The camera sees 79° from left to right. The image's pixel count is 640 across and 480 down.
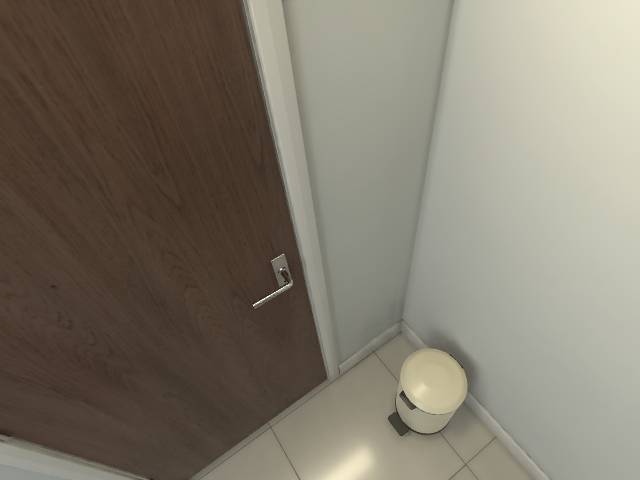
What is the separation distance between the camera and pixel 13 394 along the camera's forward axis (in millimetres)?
797

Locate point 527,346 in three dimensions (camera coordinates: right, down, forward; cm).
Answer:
(63.5, 32.6, 118.2)

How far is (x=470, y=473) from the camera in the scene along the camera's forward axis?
158.8 cm

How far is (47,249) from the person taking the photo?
2.103ft

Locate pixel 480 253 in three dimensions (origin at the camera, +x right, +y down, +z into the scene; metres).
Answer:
(0.477, 0.040, 1.148)

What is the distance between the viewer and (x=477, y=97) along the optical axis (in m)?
0.875

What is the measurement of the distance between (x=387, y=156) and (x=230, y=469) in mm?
1498

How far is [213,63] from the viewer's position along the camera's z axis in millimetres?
604

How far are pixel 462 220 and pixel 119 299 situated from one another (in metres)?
0.922

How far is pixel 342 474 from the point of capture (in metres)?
1.628

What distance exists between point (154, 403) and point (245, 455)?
2.514 feet

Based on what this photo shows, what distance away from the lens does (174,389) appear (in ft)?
3.740

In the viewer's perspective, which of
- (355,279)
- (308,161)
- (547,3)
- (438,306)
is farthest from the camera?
(438,306)

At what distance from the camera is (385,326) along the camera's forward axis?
1.864 metres

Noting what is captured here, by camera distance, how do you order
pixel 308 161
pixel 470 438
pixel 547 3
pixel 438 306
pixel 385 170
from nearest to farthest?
pixel 547 3 < pixel 308 161 < pixel 385 170 < pixel 438 306 < pixel 470 438

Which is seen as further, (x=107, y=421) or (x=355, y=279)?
(x=355, y=279)

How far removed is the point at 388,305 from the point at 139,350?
106.9cm

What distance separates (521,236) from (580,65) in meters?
0.432

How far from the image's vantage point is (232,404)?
1.436 m

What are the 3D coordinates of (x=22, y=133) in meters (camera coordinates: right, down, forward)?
(-0.399, -0.143, 0.518)

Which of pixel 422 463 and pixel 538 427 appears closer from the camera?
pixel 538 427

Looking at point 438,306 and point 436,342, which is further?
point 436,342

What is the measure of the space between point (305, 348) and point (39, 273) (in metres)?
1.002
